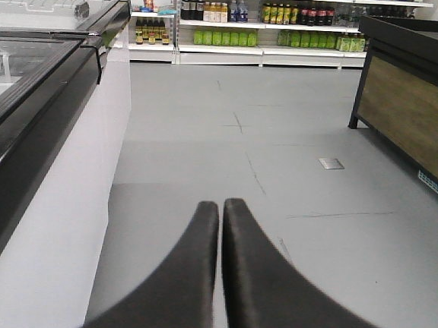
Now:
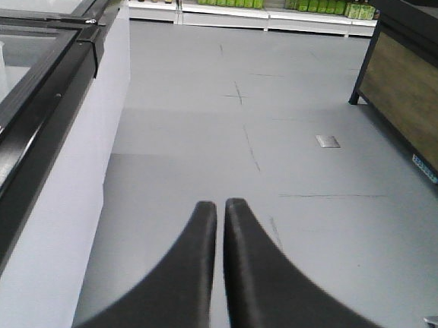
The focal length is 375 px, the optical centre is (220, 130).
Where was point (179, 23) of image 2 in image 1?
[177, 62]
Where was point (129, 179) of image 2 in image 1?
[132, 207]
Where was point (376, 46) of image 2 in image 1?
[369, 70]
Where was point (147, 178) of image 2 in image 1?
[151, 206]
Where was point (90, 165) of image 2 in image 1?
[94, 174]
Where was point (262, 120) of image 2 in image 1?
[264, 146]
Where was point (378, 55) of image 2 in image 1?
[372, 78]
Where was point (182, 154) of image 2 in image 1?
[185, 181]
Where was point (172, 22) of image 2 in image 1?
[170, 62]
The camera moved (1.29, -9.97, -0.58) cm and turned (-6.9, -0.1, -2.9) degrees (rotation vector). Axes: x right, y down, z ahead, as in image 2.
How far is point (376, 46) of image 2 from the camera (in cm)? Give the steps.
Match in image 1: (369, 70)
Lens distortion: small
Corrected for the turn = (369, 70) rotated by (6.9, 0.1, 2.9) degrees = (378, 30)
Disparity in y = 30 - 46 = -16 px
Pixels from centre = 30 - 130 = -100 px
Depth = (focal length × move down - pixels from centre × move ahead) / disparity = (375 × (-9.97) - (-100) × (-0.58)) / (-16) = (-3738.75 - 58) / (-16) = -3796.75 / (-16) = 237.3 cm
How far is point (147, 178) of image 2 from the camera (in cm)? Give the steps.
Match in image 1: (151, 206)
Lens distortion: small
Corrected for the turn = (151, 206) rotated by (6.9, 0.1, 2.9) degrees = (150, 156)
Disparity in y = 156 - 178 = -22 px
Pixels from centre = 156 - 130 = 26 px
Depth = (focal length × move down - pixels from centre × move ahead) / disparity = (375 × (-9.97) - 26 × (-0.58)) / (-22) = (-3738.75 - (-15.08)) / (-22) = -3723.67 / (-22) = 169.3 cm
